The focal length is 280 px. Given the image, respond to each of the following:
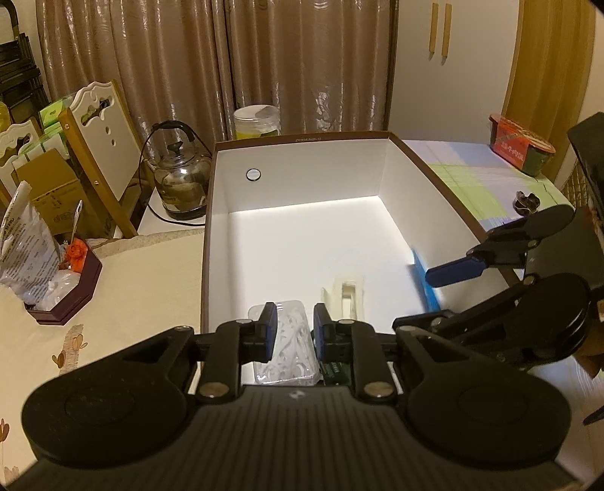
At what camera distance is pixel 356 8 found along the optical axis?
989 millimetres

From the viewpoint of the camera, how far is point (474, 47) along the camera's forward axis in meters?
0.614

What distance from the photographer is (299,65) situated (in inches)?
48.32

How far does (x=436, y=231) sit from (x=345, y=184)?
161 millimetres

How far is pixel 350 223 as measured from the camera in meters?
0.397

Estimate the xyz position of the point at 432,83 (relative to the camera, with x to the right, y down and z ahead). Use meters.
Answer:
(0.555, -0.640, 0.917)

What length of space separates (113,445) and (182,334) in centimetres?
5.3

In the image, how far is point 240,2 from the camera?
91.4 centimetres

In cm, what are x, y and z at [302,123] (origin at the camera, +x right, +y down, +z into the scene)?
(3.2, -64.6, 145.8)

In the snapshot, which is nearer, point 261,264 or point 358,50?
point 261,264

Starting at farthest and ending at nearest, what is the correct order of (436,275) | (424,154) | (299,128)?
(299,128) > (424,154) > (436,275)

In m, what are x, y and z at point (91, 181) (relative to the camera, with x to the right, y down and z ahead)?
(-0.630, -0.181, 0.682)

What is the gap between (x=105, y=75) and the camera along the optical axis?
1003 mm

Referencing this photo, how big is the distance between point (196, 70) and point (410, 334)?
1456 mm

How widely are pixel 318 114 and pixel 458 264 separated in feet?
4.599

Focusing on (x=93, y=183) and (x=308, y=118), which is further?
(x=308, y=118)

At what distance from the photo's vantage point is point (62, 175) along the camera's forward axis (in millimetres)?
621

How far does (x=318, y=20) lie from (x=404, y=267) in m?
1.292

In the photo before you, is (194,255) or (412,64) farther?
(412,64)

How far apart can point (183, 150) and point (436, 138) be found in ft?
3.185

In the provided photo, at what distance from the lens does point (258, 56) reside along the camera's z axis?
3.809 ft

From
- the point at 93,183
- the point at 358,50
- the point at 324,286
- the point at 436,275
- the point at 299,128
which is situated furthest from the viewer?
the point at 299,128

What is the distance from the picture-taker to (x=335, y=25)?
1.052 metres
